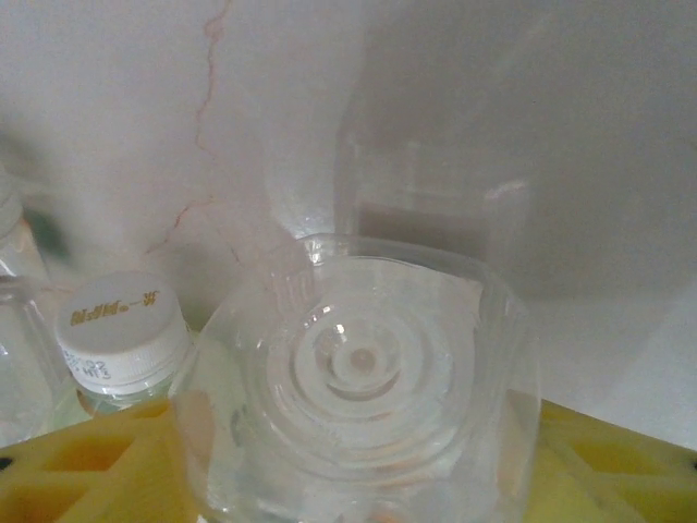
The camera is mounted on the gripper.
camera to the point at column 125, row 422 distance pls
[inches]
3.0 in.

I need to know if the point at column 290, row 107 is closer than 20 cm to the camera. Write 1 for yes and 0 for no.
1

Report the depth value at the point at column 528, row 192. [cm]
8.8 cm.

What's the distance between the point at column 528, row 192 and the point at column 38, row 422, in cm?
16.7 cm.

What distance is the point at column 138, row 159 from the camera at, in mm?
118 mm.

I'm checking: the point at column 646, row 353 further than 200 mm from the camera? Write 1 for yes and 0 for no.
0

